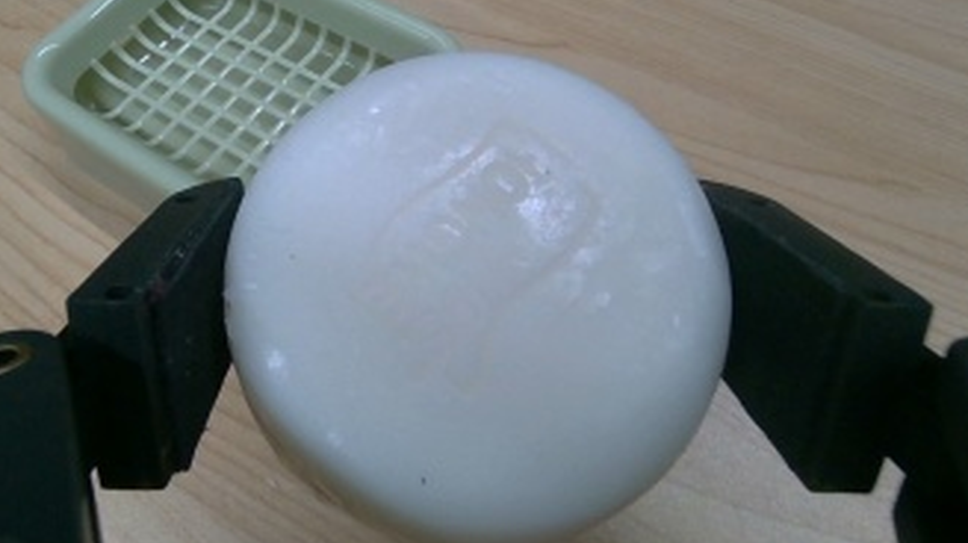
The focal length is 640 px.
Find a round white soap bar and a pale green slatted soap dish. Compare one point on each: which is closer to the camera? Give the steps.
Round white soap bar: pixel (482, 302), depth: about 7.2 cm
Pale green slatted soap dish: pixel (172, 78), depth: about 20.6 cm
Depths: 7.2 < 20.6
Answer: round white soap bar
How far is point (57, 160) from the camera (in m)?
0.212
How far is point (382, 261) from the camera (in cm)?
7.4
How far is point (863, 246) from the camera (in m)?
0.180
